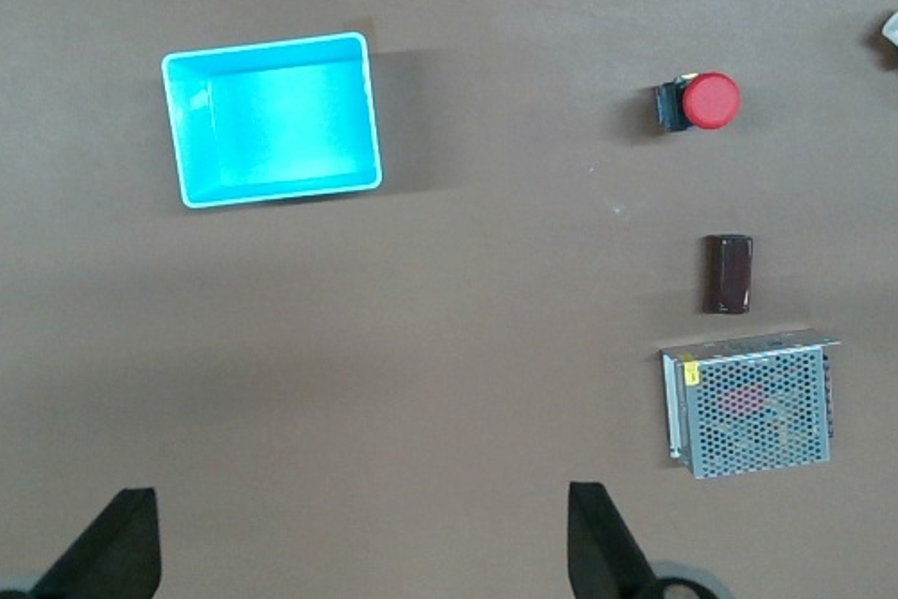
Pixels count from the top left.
Grasp planning: width of the red button in millimeters? Number only.
40
